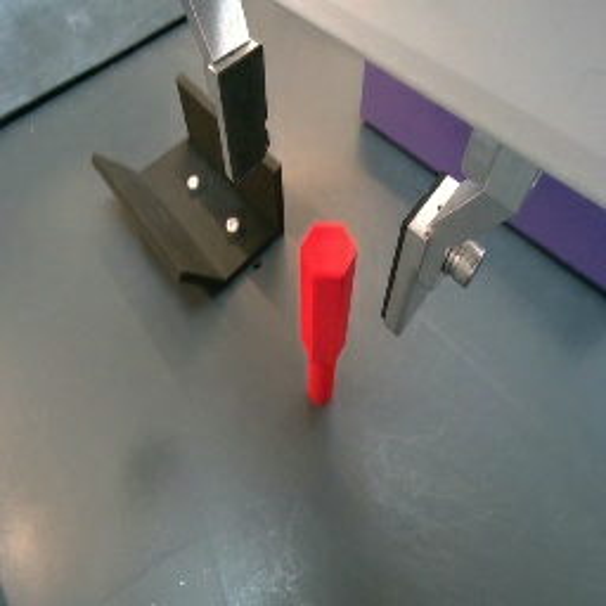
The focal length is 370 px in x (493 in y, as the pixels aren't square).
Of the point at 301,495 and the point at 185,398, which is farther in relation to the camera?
the point at 185,398

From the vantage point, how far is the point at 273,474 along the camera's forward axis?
20.7 cm

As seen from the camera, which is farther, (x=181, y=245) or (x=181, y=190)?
(x=181, y=190)

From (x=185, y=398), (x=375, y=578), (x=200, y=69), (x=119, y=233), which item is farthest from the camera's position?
(x=200, y=69)

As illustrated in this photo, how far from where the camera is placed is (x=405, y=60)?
0.076 meters

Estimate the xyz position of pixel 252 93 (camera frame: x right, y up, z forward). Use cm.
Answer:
(-1.8, 6.4, 14.9)

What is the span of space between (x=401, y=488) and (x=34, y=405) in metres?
0.225

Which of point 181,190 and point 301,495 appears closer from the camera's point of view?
point 301,495

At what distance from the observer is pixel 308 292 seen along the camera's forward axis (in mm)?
151

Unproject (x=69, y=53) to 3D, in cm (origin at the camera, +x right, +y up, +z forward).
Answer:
(-23.1, 19.2, 37.4)

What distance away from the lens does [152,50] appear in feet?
1.324

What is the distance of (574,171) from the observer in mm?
62

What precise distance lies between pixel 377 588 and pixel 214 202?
22.5 centimetres

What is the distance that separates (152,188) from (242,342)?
133 mm

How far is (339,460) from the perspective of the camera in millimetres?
210

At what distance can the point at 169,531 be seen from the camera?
0.196 metres

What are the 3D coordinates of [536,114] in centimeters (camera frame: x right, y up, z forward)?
(4.1, 2.4, 6.2)

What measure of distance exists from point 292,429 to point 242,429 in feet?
0.097

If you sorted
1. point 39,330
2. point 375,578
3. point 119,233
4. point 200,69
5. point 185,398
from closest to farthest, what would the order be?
point 375,578 < point 185,398 < point 39,330 < point 119,233 < point 200,69

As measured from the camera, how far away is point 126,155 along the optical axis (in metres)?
0.330

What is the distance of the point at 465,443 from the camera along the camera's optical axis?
0.211 metres

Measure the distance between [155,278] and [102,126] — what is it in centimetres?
15.9

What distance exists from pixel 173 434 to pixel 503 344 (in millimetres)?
211
